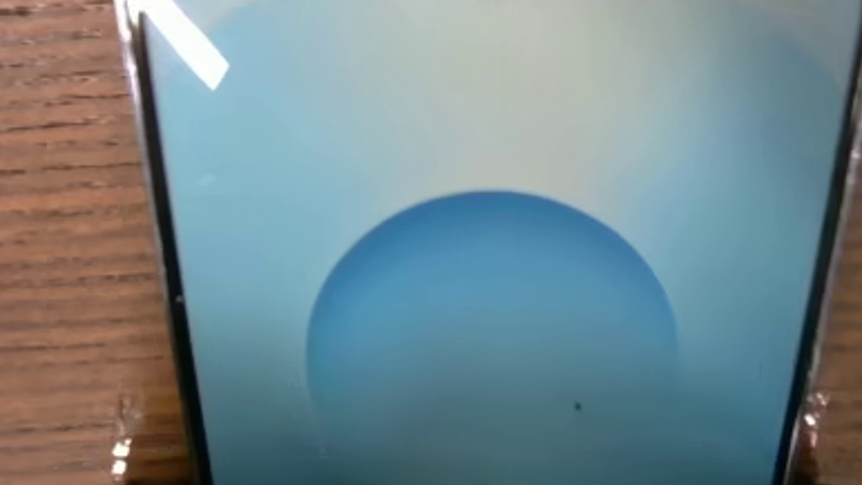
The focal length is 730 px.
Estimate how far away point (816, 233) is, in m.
0.08
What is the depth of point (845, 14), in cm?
7.3
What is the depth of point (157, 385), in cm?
8.9
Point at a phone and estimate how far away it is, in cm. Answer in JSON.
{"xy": [503, 110], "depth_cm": 7.3}
